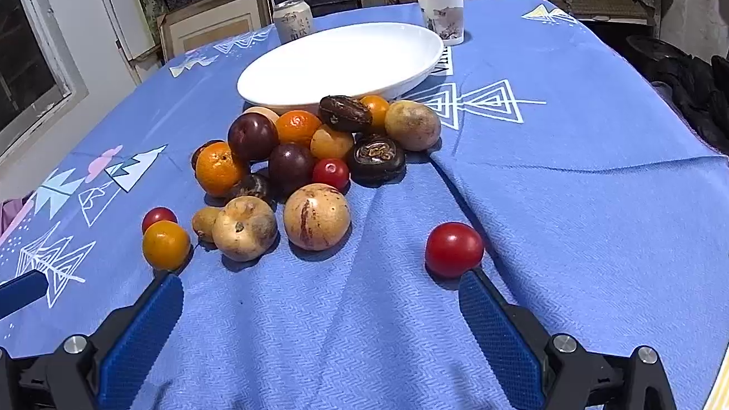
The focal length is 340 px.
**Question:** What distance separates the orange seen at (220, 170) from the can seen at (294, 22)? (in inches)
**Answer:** 13.7

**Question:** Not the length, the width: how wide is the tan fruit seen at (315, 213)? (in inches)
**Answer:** 1.6

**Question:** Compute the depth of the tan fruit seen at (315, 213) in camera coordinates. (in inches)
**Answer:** 8.1

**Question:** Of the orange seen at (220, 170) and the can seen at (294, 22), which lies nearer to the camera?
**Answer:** orange

